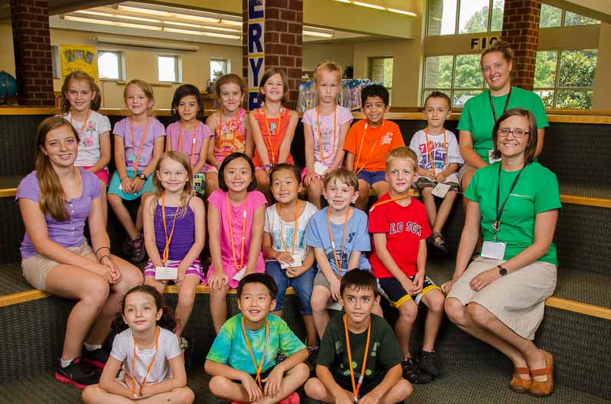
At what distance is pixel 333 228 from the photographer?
8.42 feet

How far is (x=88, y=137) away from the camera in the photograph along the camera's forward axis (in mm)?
3235

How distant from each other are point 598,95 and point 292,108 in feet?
31.2

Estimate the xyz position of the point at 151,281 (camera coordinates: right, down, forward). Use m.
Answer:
(-0.72, 0.37, 2.55)

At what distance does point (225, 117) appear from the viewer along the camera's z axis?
3.45m

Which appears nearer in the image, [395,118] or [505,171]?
[505,171]

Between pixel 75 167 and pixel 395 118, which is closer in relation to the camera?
pixel 75 167

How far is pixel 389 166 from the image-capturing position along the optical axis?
259cm

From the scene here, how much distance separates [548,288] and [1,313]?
2.33 m

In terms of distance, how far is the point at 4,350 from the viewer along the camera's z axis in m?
2.32

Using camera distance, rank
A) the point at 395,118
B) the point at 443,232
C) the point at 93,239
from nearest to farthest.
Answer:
1. the point at 93,239
2. the point at 443,232
3. the point at 395,118

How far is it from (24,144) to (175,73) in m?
14.5

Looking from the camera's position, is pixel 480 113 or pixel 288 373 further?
pixel 480 113

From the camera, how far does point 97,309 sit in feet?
7.70

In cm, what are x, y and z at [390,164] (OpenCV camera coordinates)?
(40, -18, 258)

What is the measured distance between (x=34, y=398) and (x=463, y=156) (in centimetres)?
241

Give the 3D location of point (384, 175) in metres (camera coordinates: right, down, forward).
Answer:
(0.46, -0.16, 3.21)

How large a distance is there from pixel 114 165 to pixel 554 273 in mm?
2569

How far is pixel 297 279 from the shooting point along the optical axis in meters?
2.59

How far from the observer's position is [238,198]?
2.70m

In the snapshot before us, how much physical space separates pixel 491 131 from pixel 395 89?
12428mm

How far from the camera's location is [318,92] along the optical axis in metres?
3.33

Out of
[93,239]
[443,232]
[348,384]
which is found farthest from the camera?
[443,232]
